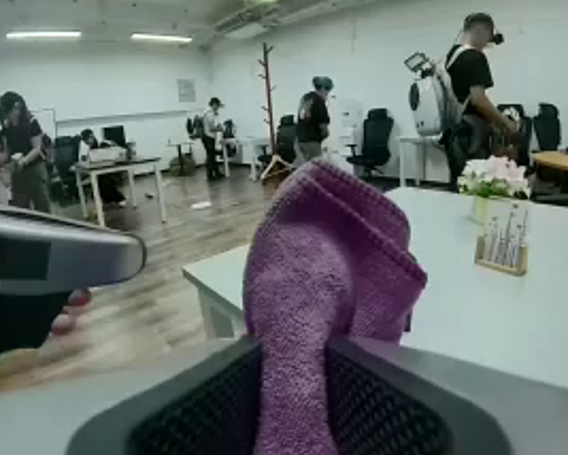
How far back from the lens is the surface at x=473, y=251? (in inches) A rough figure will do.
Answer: 27
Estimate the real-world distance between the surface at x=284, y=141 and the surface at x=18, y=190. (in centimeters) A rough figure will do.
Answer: 421
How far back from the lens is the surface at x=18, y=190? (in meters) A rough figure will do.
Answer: 2.46
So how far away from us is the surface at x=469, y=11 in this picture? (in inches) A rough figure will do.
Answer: 127
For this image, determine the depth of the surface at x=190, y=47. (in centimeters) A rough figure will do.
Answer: 664
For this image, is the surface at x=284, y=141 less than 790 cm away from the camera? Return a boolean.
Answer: true
